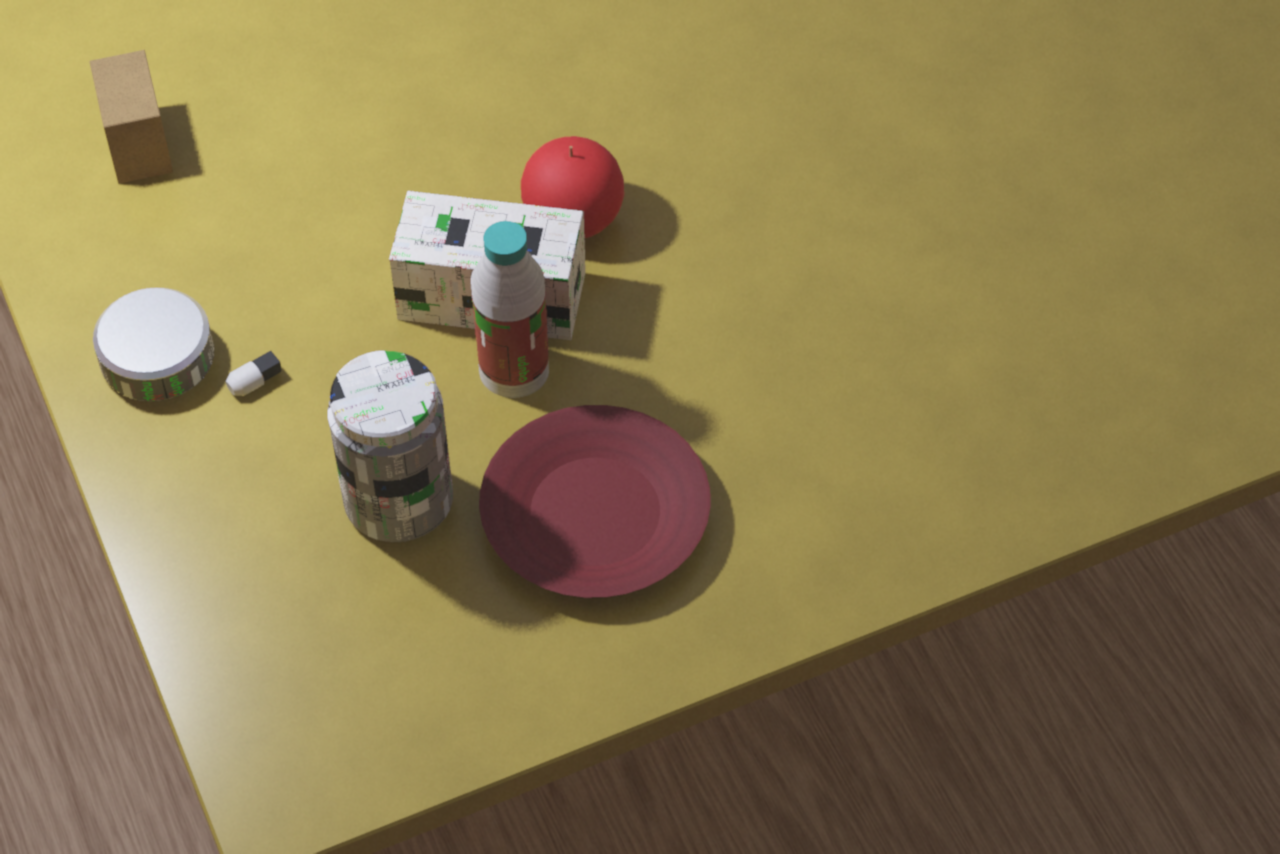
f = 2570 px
(1) How far from the camera would you say the spot at x=624, y=103 is? Use m.
Solution: 2.06 m, roughly.
(2) Find the depth of the plate seen at x=594, y=501. Use m.
Solution: It's 1.83 m away.
(3) How far is the box seen at x=455, y=250 from the spot at x=127, y=76? Use m.
Solution: Around 0.32 m.
(4) From the camera, how far is the can seen at x=153, y=344? Use m.
Solution: About 1.88 m from the camera.
(5) Taking depth into account, what's the distance between the plate seen at x=594, y=501 and the can seen at x=153, y=344? Use m.
Solution: 0.35 m or so.
